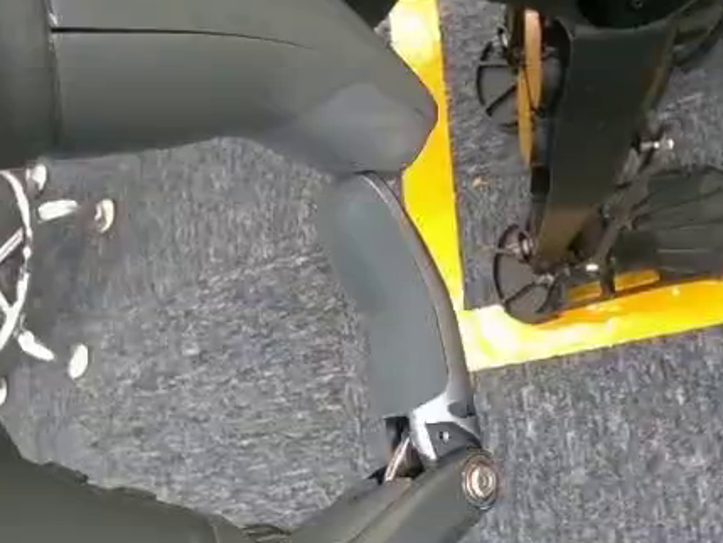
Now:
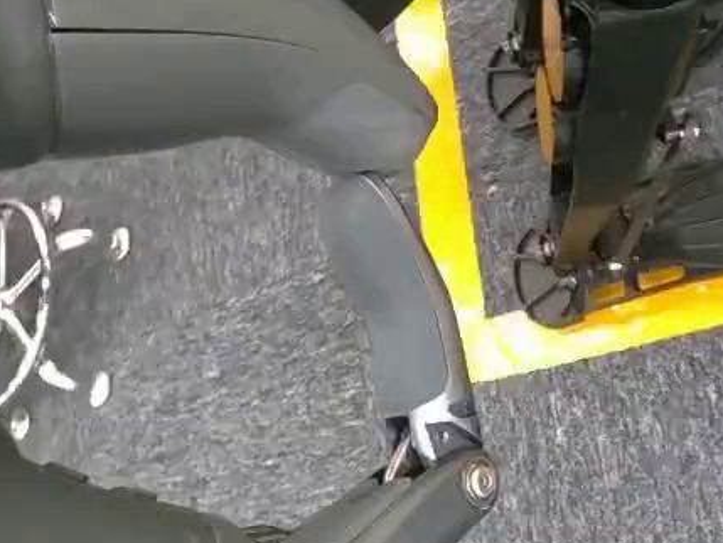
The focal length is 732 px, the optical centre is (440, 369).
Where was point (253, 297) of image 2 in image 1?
[235, 277]
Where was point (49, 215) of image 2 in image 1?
[33, 183]
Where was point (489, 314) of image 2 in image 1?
[468, 306]
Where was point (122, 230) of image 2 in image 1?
[106, 202]
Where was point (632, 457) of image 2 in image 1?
[600, 454]
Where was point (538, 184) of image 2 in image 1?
[520, 180]
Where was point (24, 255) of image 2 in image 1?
[6, 223]
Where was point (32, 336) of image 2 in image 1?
[12, 305]
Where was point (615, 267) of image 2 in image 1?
[592, 267]
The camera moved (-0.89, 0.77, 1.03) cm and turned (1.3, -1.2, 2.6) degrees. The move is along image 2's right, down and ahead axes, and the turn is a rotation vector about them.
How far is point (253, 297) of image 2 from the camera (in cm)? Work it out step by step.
Match in image 1: (235, 277)
Lens distortion: small
With the camera's turn undone = (235, 277) rotated by (-1.3, 1.2, -2.6) degrees = (248, 303)
Shift in y = 303 - 297 = 6 px, too small to triangulate
Depth by eye ≈ 95.9 cm
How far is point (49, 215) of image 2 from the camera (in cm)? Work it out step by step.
Match in image 1: (33, 183)
Lens distortion: small
With the camera's turn undone = (33, 183) rotated by (-1.3, 1.2, -2.6) degrees = (47, 221)
Shift in y = 221 - 215 = 6 px, too small to triangulate
Depth by eye ≈ 121.8 cm
